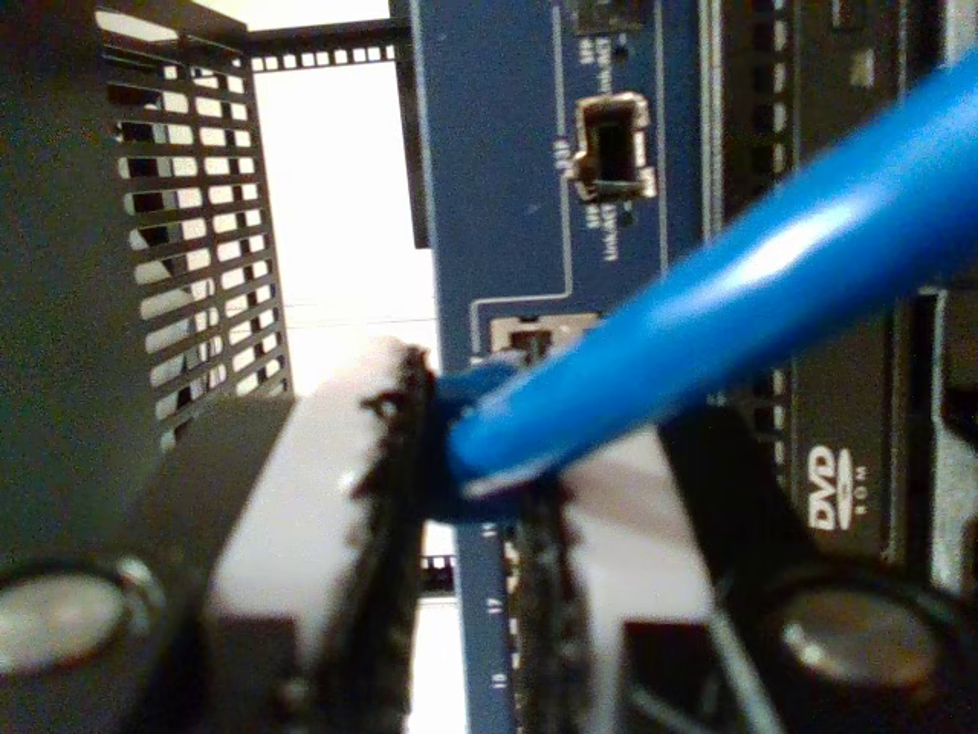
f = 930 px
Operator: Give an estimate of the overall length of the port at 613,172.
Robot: Roughly 1.6cm.
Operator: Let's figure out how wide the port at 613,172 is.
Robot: Roughly 1.0cm.
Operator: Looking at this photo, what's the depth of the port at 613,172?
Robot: Roughly 14.7cm.
